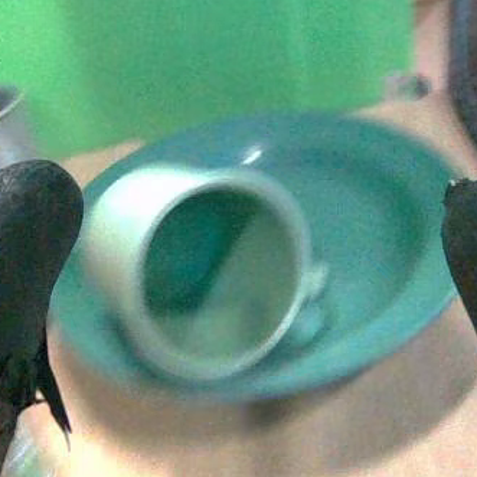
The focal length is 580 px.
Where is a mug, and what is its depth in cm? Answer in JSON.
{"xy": [185, 300], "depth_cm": 28.2}
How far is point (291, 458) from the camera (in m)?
0.218
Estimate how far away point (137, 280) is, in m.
0.228
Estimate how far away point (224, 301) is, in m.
0.273
